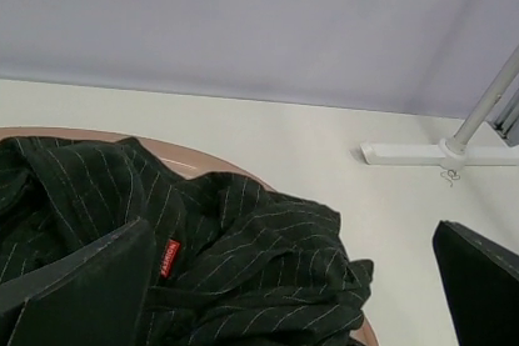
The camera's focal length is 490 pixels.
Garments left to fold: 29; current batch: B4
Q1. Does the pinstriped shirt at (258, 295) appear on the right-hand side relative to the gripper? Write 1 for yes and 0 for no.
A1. 0

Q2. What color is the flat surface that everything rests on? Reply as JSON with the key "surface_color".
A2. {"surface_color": "white"}

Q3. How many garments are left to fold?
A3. 29 garments

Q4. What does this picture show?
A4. A crumpled dark cloth with thin pale stripes and a small red tag lies on a round tan item, with a white stand off to the right.

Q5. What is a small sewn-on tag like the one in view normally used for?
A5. It usually shows the brand or maker of the item.

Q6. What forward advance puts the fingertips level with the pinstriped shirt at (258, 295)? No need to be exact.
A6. 5 centimeters

